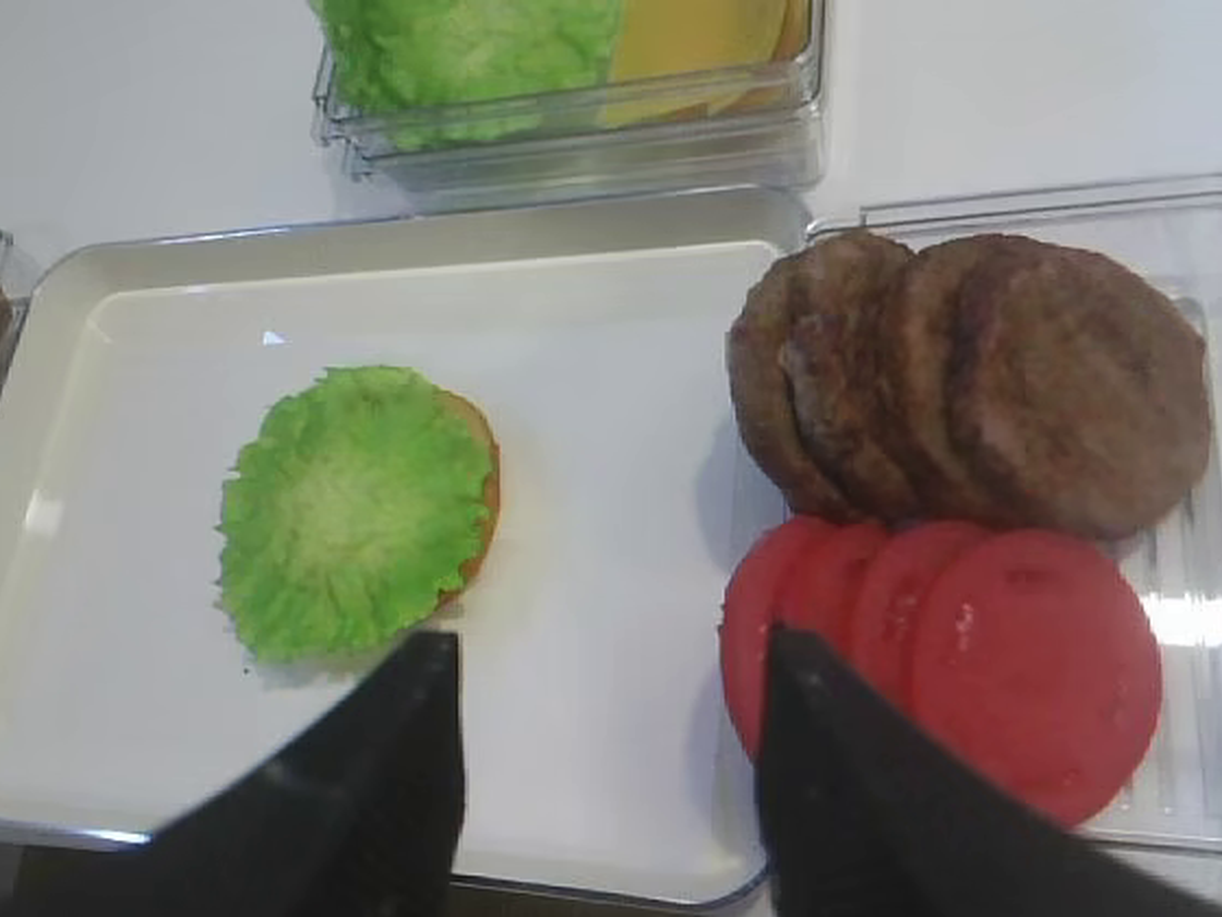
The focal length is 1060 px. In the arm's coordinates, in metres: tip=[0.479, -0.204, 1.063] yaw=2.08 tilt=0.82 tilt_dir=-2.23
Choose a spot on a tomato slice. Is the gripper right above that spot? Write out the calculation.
Tomato slice: at (1035, 653)
Spot straight below the gripper: (896, 825)
Gap right in the image ≈ 0.046 m
Gap up in the image ≈ 0.044 m
Image right, in the arm's axes = (cos(yaw), sin(yaw)) = (cos(2.08), sin(2.08)) = (-0.487, 0.873)
Image up, in the arm's axes = (-sin(yaw), cos(yaw)) = (-0.873, -0.487)
Move = gap right * image right + gap up * image up = 0.046 * (-0.487, 0.873) + 0.044 * (-0.873, -0.487) = (-0.061, 0.019) m
New position = tip + move = (0.479, -0.204) + (-0.061, 0.019) = (0.418, -0.185) m
Length of the move = sqrt((-0.061)^2 + 0.019^2) = 0.064 m
Lined up (within 0.02 m)? 0.064 >= 0.02, so no
